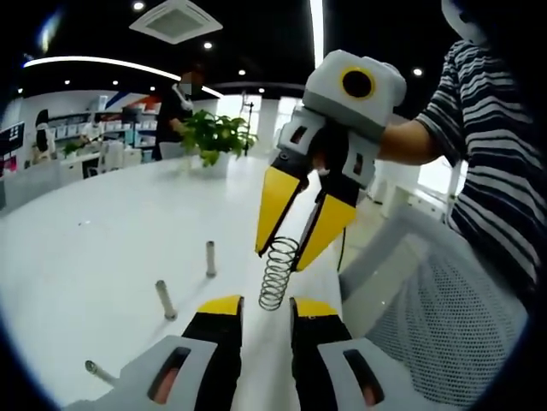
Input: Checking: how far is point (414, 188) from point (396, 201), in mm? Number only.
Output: 640
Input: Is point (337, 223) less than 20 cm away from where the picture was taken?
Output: yes
